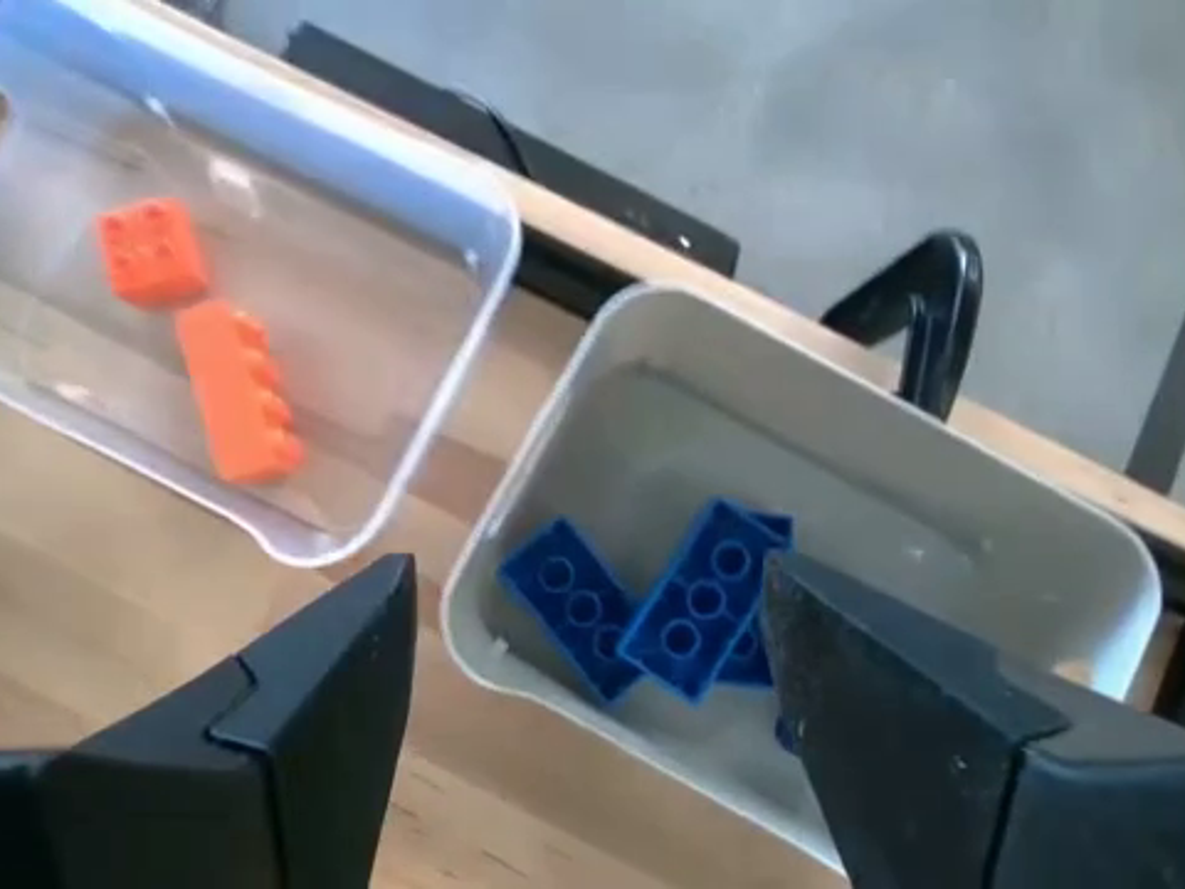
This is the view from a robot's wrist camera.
If the orange brick near 151,258 were moved halfway toward the blue block near 551,571, would it then be left of the blue block near 551,571 in the camera's view?
yes
Scanning the image like a line of Arabic text, which would you come to first, the blue block near 551,571 or the orange brick near 151,258?
the blue block
